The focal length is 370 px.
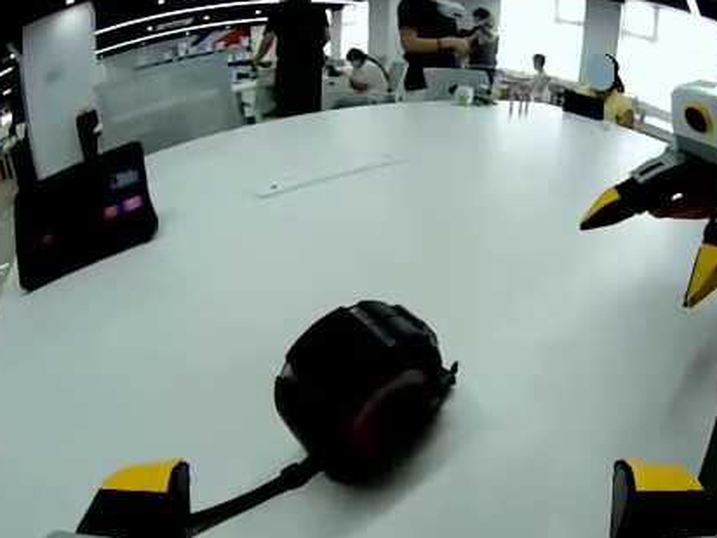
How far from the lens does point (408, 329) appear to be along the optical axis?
163 mm

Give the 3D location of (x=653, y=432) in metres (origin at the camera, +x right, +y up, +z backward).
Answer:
(0.201, -0.112, -0.176)

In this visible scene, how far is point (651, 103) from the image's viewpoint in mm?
3580

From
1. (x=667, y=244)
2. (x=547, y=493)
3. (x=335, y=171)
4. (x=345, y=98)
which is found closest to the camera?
(x=547, y=493)

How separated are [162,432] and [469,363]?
0.742ft

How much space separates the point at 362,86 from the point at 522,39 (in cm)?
317.8

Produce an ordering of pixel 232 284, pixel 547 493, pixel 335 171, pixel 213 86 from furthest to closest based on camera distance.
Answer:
1. pixel 213 86
2. pixel 335 171
3. pixel 232 284
4. pixel 547 493

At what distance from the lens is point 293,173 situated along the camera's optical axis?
62.0cm

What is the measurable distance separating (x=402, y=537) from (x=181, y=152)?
0.960 meters

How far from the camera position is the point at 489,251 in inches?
15.01

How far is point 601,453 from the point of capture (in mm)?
174

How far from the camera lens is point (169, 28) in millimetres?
4855

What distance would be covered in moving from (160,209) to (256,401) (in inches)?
17.07

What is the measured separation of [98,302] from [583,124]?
1.659m

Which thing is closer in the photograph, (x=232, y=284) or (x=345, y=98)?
(x=232, y=284)

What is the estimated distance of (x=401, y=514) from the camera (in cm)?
16.5

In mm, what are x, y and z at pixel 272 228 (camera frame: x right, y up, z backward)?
(-106, 49, -441)

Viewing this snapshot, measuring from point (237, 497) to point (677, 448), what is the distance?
28.9 centimetres

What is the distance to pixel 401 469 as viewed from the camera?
0.188 m

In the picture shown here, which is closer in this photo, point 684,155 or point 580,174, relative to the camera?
point 684,155

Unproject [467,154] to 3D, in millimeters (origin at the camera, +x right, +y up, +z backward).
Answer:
(216, 239, -708)

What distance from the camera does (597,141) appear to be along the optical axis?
97.6 centimetres
